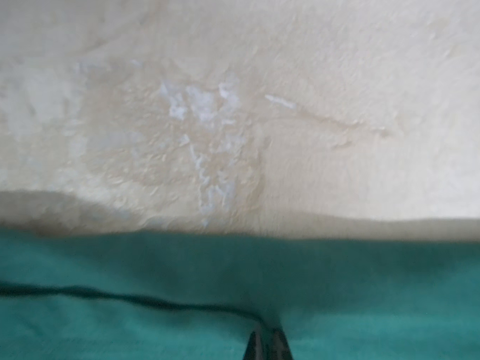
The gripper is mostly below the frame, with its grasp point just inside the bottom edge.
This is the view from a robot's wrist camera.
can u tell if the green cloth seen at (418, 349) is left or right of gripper Confirmed: right.
